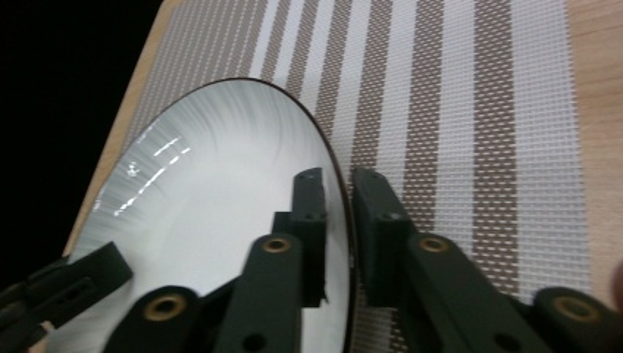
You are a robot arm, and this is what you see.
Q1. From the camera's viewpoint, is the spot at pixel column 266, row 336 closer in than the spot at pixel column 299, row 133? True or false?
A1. true

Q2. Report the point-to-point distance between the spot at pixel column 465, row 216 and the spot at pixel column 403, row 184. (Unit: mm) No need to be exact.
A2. 23

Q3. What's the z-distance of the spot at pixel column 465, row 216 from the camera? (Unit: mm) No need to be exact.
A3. 98

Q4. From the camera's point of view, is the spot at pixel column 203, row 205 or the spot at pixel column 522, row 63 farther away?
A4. spot at pixel column 203, row 205

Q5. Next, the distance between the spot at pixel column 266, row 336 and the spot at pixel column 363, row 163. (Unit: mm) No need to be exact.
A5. 87

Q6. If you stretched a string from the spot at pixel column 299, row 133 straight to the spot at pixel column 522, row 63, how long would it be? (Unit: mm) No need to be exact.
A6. 76

